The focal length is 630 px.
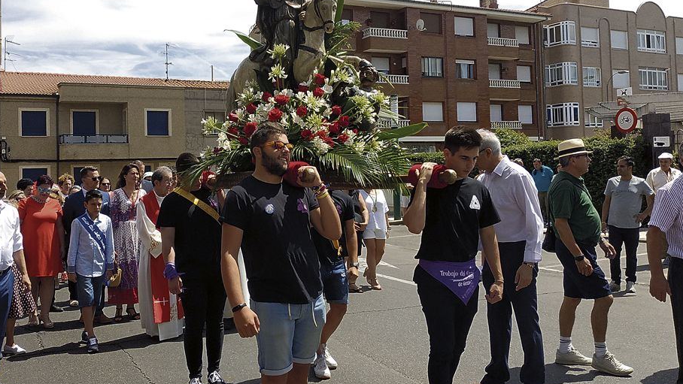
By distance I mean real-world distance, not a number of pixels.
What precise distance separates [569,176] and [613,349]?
193 cm

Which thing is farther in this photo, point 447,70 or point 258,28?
point 447,70

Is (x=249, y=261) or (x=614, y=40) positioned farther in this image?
(x=614, y=40)

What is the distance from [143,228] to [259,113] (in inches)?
113

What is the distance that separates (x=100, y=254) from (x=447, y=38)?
34989mm

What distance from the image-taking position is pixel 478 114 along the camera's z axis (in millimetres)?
41083

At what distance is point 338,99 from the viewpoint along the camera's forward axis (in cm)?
525

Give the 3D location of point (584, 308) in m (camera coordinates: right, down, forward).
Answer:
(3.00, 1.44, 8.07)

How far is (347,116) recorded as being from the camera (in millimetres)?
4753

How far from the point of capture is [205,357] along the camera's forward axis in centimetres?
631

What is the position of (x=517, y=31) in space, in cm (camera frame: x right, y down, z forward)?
(1174, -1076, 4284)

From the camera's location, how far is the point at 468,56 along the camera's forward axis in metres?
40.2

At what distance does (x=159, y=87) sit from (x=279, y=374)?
33794 mm

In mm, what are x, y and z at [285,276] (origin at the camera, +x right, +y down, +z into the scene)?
(-313, 467, 3516)

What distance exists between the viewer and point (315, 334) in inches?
146

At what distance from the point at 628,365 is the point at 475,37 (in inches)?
1452

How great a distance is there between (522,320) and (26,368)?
4551 mm

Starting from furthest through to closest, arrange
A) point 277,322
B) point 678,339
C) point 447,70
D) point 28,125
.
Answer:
point 447,70 → point 28,125 → point 678,339 → point 277,322

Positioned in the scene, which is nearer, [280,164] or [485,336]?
[280,164]

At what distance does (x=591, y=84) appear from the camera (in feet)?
145

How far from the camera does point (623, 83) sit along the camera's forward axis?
149 feet

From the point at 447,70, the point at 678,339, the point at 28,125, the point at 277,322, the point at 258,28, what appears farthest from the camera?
the point at 447,70

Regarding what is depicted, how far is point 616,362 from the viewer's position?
5.54 m
